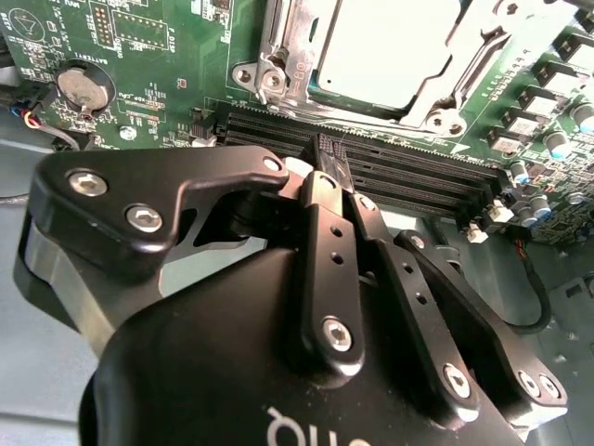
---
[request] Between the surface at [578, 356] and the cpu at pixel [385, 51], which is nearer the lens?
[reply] cpu at pixel [385, 51]
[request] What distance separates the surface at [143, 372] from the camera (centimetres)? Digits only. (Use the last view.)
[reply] 5.4
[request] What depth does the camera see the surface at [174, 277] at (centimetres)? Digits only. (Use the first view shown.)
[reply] 17.4
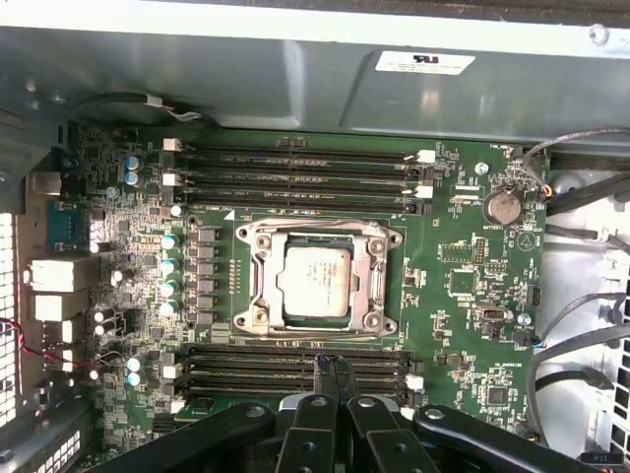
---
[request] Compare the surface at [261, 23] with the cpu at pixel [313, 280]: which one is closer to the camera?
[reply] surface at [261, 23]
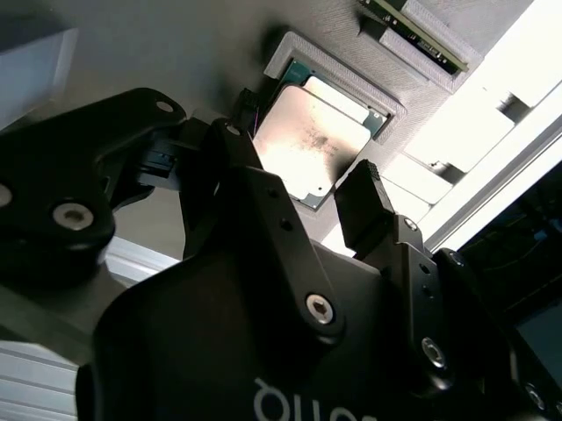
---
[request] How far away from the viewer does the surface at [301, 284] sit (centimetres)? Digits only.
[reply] 7.1
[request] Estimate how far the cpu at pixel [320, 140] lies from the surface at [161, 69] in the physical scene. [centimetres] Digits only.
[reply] 7.0
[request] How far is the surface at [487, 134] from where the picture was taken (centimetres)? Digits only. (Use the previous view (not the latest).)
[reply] 23.2
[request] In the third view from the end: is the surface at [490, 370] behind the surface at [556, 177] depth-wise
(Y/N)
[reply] N.
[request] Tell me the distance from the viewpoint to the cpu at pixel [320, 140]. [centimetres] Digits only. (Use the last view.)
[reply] 14.2
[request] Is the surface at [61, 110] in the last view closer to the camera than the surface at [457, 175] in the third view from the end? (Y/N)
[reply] Y.
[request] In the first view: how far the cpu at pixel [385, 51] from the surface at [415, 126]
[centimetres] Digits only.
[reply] 4.0
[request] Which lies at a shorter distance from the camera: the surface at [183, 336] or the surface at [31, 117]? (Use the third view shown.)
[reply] surface at [183, 336]
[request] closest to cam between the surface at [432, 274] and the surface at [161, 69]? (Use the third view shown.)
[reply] surface at [432, 274]
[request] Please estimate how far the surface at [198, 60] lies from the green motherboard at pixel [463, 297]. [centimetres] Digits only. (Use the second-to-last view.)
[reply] 20.4
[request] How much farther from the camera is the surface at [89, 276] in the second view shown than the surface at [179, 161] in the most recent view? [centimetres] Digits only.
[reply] 12.2
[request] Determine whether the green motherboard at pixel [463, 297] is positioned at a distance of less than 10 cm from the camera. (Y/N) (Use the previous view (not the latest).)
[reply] N.
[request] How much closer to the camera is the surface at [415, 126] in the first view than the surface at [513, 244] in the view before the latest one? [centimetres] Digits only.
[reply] 9.0
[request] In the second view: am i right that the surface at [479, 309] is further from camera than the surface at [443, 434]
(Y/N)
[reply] Y.
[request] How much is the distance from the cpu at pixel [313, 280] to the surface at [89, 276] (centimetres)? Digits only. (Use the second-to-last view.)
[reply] 13.6
